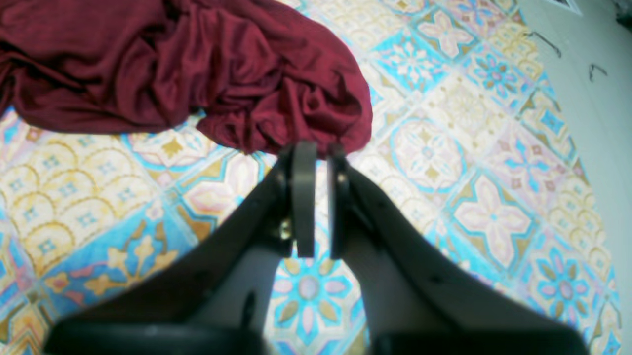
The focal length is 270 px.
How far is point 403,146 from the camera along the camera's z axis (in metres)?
0.28

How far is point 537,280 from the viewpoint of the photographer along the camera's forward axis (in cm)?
25.0

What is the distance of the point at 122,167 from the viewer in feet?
0.70

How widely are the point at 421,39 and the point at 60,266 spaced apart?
434 mm

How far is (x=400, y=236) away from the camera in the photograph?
6.9 cm

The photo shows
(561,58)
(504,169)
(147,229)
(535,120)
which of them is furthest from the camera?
(561,58)

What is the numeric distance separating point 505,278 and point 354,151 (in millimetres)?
180

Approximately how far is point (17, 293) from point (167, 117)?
151mm

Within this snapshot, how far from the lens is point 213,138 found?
23.8 centimetres

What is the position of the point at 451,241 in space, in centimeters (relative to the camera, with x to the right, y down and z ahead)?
(12.4, 5.8, 24.8)

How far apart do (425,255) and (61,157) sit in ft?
0.88

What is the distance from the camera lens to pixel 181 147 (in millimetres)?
232

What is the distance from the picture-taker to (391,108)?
29.8cm

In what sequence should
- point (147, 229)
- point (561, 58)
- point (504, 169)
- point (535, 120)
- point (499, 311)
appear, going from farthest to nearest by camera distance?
point (561, 58) > point (535, 120) > point (504, 169) > point (147, 229) > point (499, 311)

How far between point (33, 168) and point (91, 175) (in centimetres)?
4.0

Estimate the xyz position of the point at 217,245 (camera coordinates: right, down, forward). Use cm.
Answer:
(-2.4, 1.7, 6.7)

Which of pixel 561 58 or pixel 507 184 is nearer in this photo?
pixel 507 184

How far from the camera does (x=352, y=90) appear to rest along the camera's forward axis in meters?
0.24

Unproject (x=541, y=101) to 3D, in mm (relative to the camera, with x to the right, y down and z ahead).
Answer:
(300, -103, 357)

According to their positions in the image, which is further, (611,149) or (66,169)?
(611,149)

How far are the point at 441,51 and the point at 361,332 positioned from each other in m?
0.35

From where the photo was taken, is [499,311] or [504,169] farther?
[504,169]

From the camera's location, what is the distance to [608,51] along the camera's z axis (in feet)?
1.50
